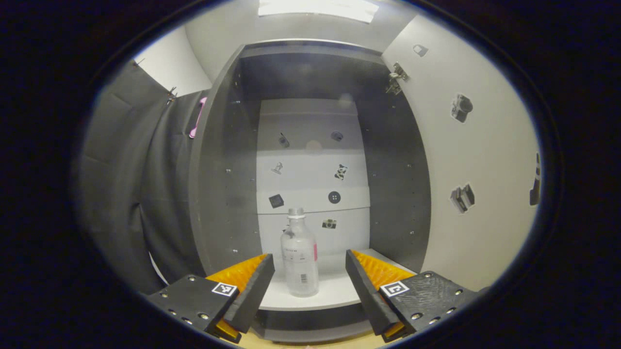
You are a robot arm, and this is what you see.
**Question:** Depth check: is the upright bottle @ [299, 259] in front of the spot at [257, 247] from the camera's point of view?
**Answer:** yep

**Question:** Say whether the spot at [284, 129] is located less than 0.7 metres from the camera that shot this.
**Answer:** yep

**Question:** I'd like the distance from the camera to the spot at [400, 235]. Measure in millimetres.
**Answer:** 314 millimetres

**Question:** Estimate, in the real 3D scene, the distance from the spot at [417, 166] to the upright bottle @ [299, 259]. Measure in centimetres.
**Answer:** 30.5 centimetres

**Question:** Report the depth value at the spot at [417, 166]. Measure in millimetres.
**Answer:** 265 millimetres

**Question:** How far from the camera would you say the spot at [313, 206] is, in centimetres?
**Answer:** 48.7 centimetres

